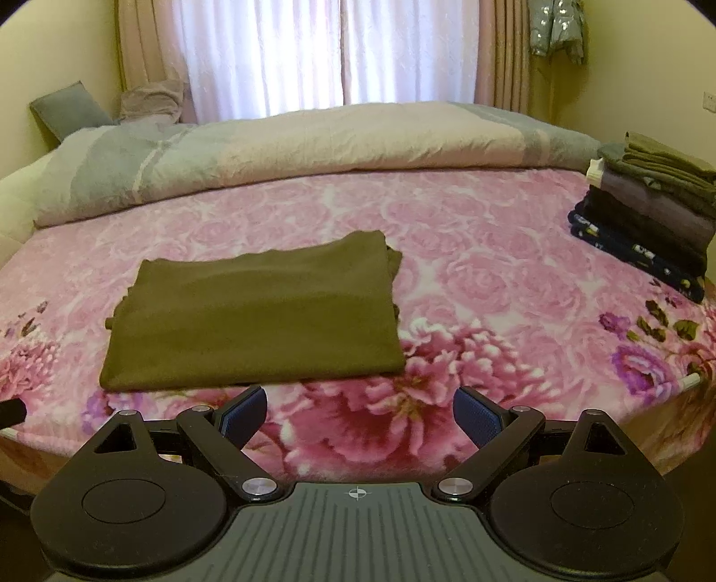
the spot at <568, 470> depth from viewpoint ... 56 millimeters
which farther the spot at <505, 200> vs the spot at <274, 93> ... The spot at <274, 93>
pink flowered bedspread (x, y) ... <492, 269>
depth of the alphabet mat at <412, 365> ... Not visible
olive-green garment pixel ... <255, 317>
